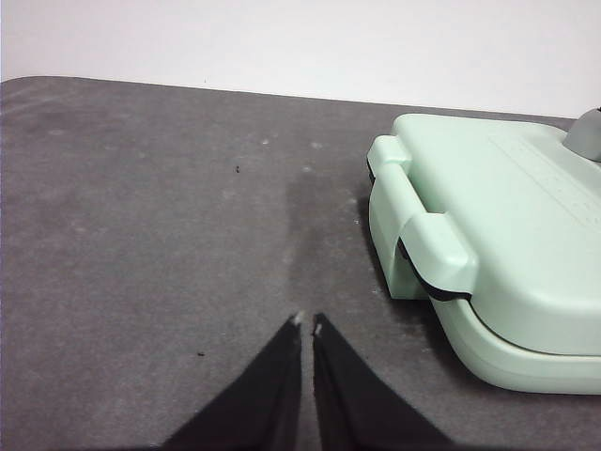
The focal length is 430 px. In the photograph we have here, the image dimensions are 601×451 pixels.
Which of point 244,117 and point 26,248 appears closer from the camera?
point 26,248

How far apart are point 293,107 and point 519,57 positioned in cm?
37.4

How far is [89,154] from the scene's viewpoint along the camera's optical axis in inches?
17.58

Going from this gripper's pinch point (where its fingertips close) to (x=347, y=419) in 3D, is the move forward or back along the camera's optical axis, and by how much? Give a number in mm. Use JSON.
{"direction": "back", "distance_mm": 51}

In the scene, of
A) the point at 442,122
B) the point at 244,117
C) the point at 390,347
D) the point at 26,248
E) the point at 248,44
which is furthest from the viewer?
the point at 248,44

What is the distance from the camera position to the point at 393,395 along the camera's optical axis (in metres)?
0.080

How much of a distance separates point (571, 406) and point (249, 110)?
0.514 m

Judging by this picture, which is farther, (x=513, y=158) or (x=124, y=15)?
(x=124, y=15)

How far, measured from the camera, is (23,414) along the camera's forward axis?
0.686ft

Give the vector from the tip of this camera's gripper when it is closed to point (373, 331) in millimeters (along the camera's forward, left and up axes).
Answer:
(156, -42, -39)

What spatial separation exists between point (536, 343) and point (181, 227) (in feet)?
0.874

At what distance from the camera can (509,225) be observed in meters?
0.237

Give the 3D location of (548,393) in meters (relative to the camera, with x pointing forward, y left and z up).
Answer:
(0.233, -0.131, -0.091)

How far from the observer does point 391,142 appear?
13.77 inches

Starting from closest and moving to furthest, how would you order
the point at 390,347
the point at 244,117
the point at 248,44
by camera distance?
1. the point at 390,347
2. the point at 244,117
3. the point at 248,44

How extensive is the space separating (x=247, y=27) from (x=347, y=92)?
0.607ft

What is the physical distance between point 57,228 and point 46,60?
0.446 metres

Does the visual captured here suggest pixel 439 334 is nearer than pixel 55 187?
Yes

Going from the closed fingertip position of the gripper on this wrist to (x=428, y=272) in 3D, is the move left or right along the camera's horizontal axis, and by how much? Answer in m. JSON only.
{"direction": "right", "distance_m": 0.065}

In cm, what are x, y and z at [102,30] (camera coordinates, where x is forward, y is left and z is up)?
(62.7, 30.0, 28.6)

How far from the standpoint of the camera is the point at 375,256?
0.349 meters

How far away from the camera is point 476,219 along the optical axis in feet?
0.791

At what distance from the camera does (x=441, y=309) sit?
253mm

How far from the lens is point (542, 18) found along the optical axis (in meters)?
0.654

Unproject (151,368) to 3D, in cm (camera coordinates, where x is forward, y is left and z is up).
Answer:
(23.9, 8.7, -8.0)

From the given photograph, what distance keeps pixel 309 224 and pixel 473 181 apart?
0.487ft

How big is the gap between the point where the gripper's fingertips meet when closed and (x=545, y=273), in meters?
0.140
